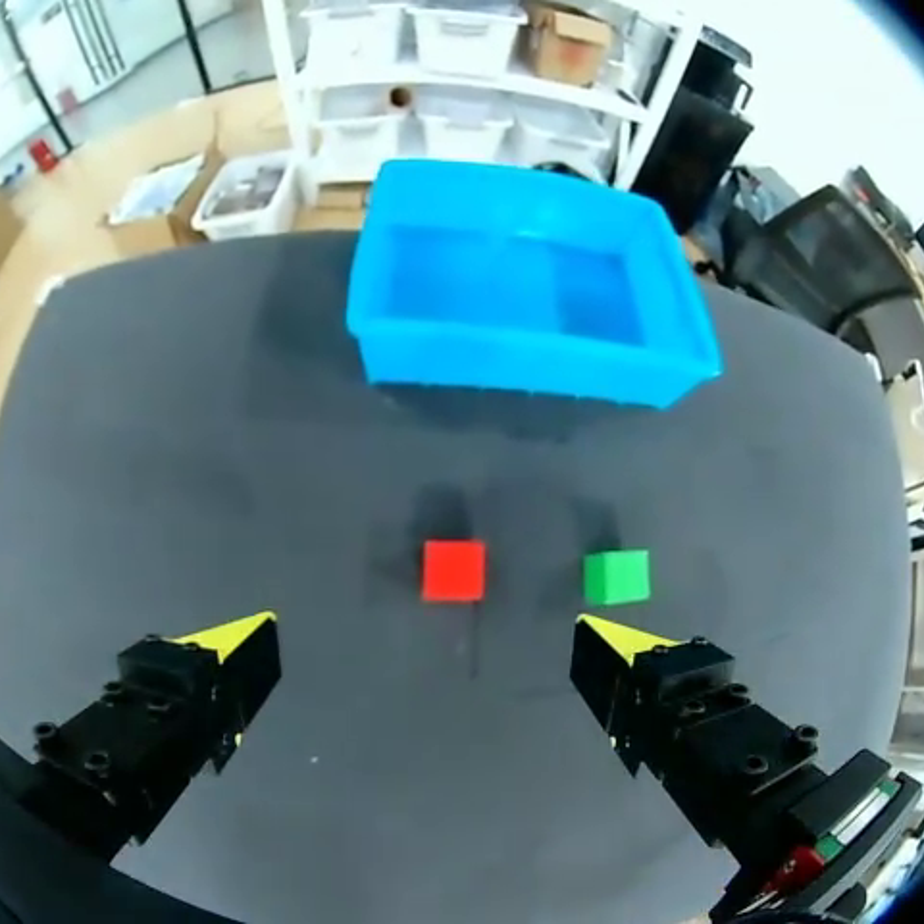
Prompt: Measuring each object's horizontal distance from the right edge of the image, which is farther, the red cube near [455, 568] or the green cube near [618, 576]?
Response: the red cube

Prompt: If a vertical line swept across the image from right to left, which would it hit last: the red cube near [455, 568] or the green cube near [618, 576]?
Response: the red cube

